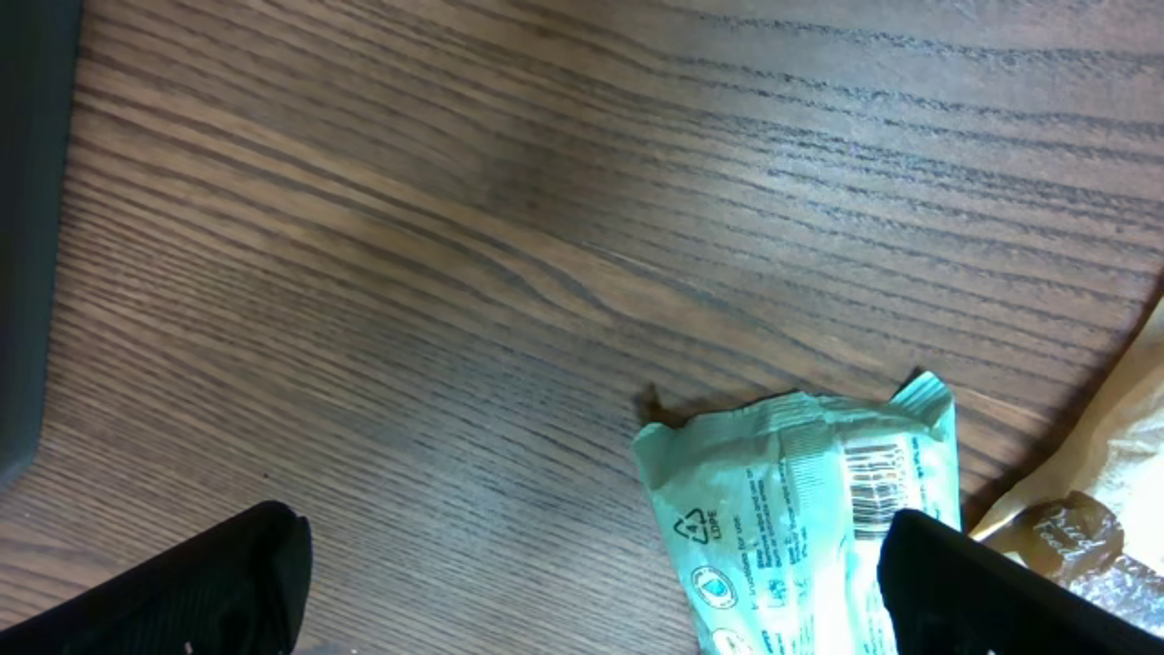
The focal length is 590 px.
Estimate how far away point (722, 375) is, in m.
0.162
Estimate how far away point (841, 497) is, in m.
0.145
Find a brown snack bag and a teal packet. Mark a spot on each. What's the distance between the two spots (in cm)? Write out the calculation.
Brown snack bag: pixel (1073, 524), depth ≈ 14.3 cm
Teal packet: pixel (782, 479), depth ≈ 14.6 cm
Gap across the image ≈ 7.1 cm
Depth gap = 14.6 - 14.3 = 0.3 cm
Total distance = √(gap across the image² + depth gap²) = √(7.1² + 0.3²) = 7.1 cm
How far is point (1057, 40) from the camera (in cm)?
13.1
